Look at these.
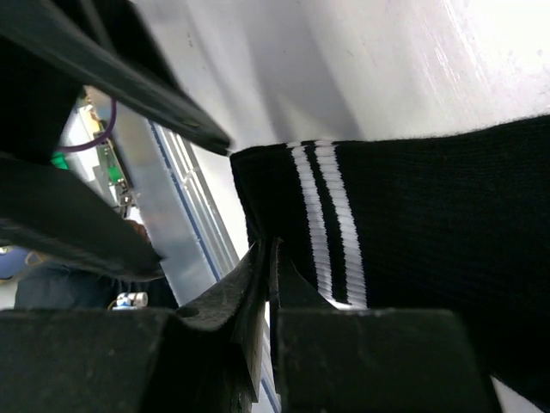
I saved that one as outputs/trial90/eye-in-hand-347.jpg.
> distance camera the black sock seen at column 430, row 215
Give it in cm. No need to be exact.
10
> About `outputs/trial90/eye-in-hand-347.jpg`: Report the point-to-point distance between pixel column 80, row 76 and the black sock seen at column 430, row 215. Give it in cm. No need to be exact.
10
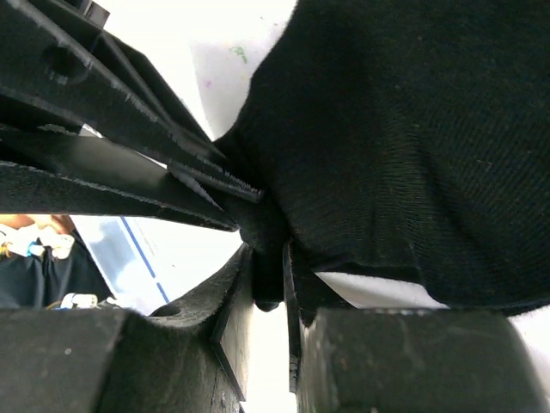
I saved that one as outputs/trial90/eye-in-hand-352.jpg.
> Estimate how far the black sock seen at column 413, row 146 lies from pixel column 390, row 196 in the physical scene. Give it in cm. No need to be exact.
2
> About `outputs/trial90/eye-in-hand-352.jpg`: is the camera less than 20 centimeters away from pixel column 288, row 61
Yes
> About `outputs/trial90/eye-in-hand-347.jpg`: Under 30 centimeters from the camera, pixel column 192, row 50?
Yes
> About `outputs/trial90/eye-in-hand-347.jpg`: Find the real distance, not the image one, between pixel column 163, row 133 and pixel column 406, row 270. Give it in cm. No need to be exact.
29
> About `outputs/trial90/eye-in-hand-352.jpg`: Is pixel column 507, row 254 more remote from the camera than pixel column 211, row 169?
No
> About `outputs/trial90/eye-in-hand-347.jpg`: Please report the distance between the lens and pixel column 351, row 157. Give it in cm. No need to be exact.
12
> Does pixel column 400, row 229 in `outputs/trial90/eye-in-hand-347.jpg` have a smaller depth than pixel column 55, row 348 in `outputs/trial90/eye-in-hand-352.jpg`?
No
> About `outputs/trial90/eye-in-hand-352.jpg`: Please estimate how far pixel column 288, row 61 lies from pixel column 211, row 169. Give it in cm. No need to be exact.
4
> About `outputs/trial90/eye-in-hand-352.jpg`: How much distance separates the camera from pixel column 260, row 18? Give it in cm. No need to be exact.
11
